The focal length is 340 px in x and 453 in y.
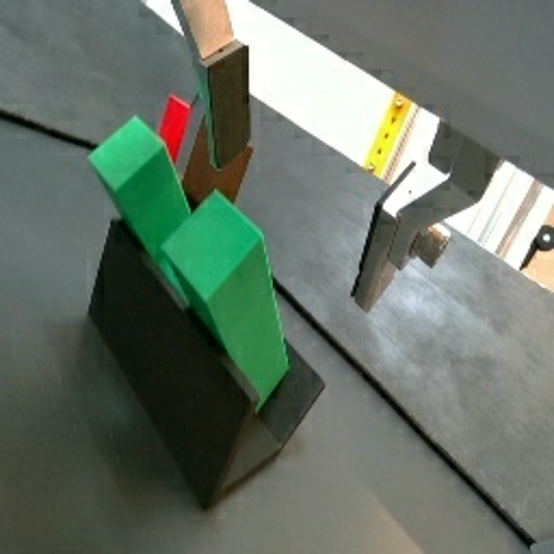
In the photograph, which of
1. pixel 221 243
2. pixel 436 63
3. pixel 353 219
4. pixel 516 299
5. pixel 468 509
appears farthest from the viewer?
pixel 353 219

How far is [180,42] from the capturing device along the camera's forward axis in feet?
1.924

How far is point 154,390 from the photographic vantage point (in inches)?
6.67

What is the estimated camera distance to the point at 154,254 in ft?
0.621

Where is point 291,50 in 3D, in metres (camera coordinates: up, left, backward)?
(0.307, -0.037, -0.604)

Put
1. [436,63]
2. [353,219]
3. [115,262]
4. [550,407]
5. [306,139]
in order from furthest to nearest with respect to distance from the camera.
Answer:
[306,139] > [353,219] > [550,407] > [115,262] > [436,63]

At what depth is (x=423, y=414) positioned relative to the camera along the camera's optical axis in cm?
31.9

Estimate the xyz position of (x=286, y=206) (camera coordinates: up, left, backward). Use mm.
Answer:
(75, -22, -464)

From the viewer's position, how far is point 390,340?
1.171ft

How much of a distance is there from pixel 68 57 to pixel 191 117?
203 millimetres

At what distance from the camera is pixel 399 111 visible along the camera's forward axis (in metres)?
0.511

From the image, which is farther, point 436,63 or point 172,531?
point 172,531

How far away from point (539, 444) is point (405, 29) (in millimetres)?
350

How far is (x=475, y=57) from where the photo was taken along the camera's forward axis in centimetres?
5.6

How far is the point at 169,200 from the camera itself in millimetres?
182

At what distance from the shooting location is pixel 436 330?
358 mm

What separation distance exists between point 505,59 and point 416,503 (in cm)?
24.0

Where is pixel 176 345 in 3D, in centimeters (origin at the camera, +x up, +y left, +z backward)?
(-2.3, 4.5, -16.1)

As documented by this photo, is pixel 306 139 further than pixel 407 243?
Yes

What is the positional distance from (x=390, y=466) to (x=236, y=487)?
0.140 m

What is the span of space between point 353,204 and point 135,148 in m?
0.337

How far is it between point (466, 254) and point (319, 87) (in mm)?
335

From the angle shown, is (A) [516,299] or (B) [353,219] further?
(B) [353,219]
